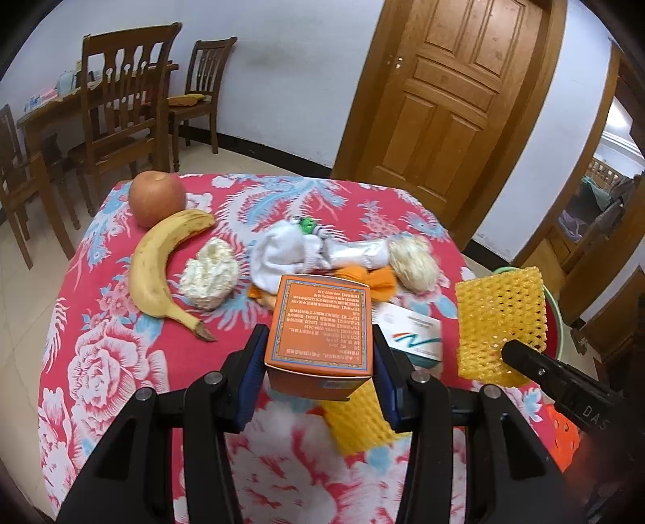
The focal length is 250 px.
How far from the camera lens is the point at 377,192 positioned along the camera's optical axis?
17.73 inches

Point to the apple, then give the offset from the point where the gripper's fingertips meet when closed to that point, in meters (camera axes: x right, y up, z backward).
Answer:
[156, 198], offset (-0.180, 0.111, -0.091)

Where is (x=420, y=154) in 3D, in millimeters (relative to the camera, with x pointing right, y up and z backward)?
(636, 723, -1383)

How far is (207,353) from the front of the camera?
0.582 ft

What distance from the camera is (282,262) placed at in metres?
0.20

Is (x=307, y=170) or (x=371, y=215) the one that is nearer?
(x=371, y=215)

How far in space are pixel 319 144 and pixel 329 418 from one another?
1551mm

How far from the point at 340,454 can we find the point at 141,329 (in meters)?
0.19

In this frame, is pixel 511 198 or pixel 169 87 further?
pixel 169 87

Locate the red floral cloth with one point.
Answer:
[101, 363]

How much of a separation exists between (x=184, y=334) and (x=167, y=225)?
115mm

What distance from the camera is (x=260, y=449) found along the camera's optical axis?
0.14 metres

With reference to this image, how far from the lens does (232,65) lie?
1.22 m

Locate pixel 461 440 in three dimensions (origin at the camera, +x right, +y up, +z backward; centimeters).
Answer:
(13.2, -16.2, -16.2)

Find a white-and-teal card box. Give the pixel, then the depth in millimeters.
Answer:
(411, 335), 213 millimeters

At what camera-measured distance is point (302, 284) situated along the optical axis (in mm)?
116

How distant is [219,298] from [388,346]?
0.14 metres

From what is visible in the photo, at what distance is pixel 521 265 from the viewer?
4.102 feet

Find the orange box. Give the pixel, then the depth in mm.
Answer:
(321, 325), 104 mm

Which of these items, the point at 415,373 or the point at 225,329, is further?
the point at 225,329

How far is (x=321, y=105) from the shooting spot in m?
1.25
